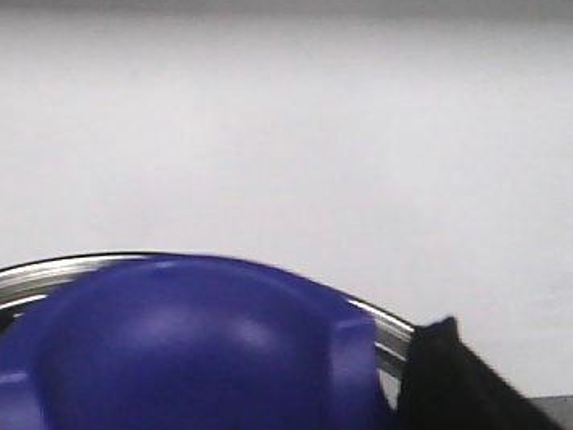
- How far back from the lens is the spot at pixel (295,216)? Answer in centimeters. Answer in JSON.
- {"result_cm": 43.6}
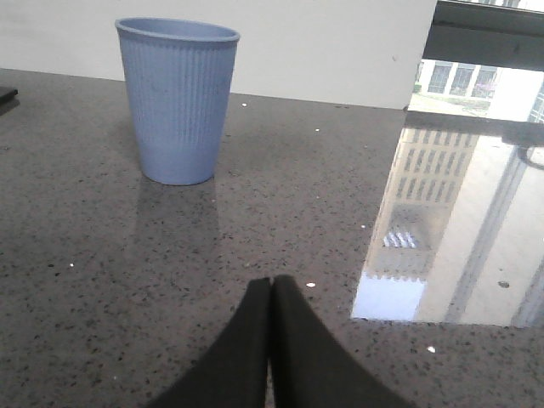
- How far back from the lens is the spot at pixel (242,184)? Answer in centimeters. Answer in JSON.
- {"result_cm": 32.9}
